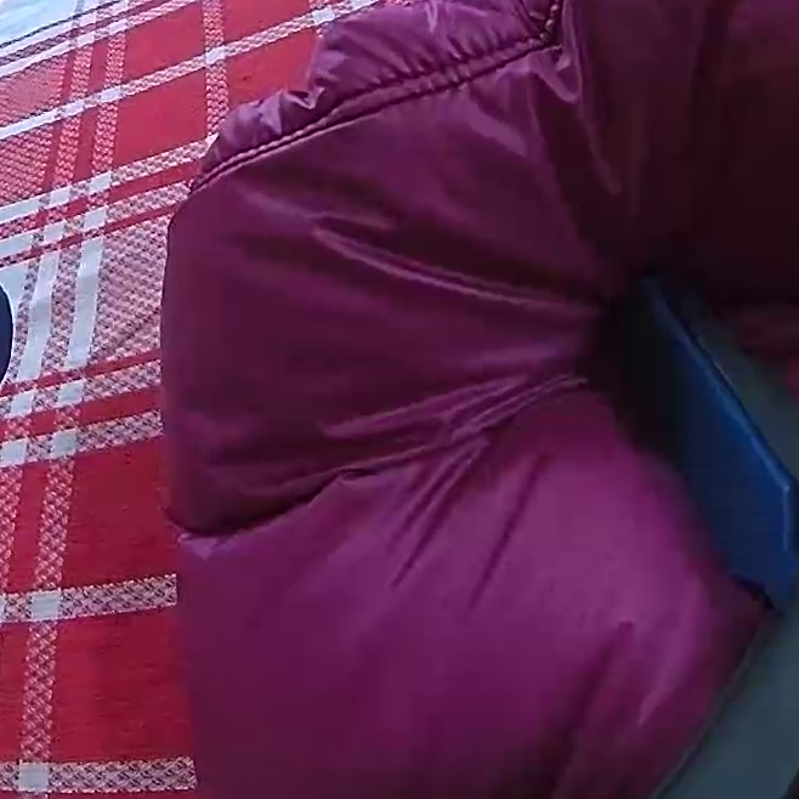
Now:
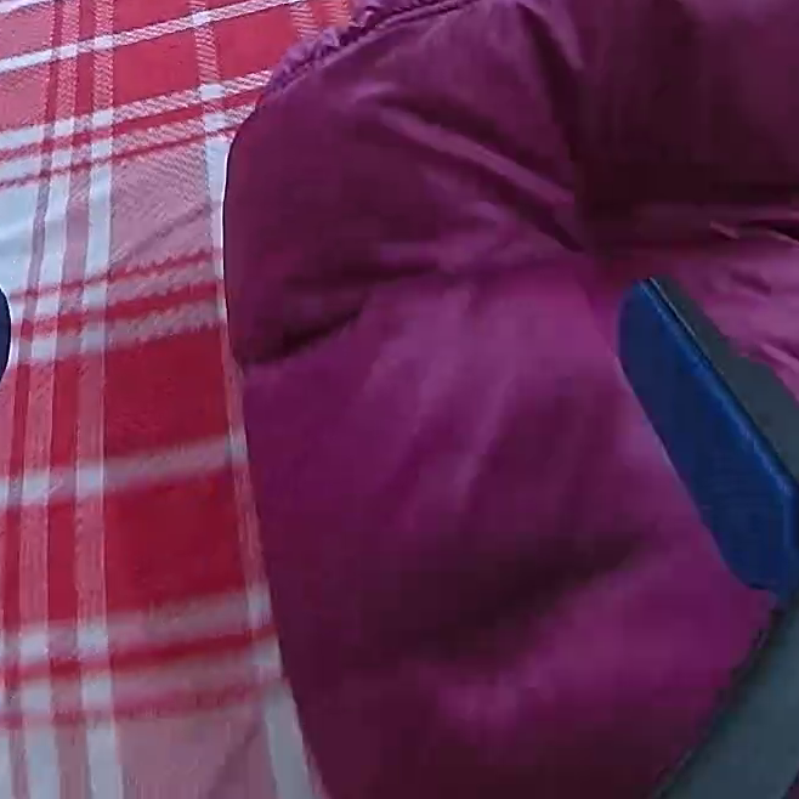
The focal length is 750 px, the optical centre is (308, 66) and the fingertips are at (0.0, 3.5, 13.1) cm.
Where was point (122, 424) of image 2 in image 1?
[77, 544]
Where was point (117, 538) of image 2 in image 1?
[72, 672]
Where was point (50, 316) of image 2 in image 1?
[24, 416]
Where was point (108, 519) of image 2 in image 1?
[62, 652]
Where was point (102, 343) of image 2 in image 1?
[72, 450]
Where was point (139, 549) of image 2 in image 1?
[98, 684]
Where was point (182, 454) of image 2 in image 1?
[134, 586]
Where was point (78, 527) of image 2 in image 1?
[30, 658]
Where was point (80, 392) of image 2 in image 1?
[45, 509]
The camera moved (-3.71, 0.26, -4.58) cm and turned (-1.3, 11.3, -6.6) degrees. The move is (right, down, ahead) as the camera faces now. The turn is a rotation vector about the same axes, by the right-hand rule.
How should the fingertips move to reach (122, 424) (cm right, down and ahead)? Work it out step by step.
Same point in image 1: (77, 544)
Lens distortion: too large to triangulate
Estimated depth ≈ 16.6 cm
Right of the camera ≈ -4.6 cm
Down from the camera ≈ 8.8 cm
Offset = (right, down, depth) − fingertips = (-4.6, 8.8, 16.6) − (0.0, 3.5, 13.1) = (-4.6, 5.3, 3.5) cm
If I closed now, would that point be between the fingertips? no
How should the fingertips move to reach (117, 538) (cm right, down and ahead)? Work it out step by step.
Same point in image 1: (72, 672)
Lens distortion: too large to triangulate
Estimated depth ≈ 14.3 cm
Right of the camera ≈ -4.4 cm
Down from the camera ≈ 10.8 cm
Offset = (right, down, depth) − fingertips = (-4.4, 10.8, 14.3) − (0.0, 3.5, 13.1) = (-4.4, 7.3, 1.2) cm
If I closed now, would that point be between the fingertips? no
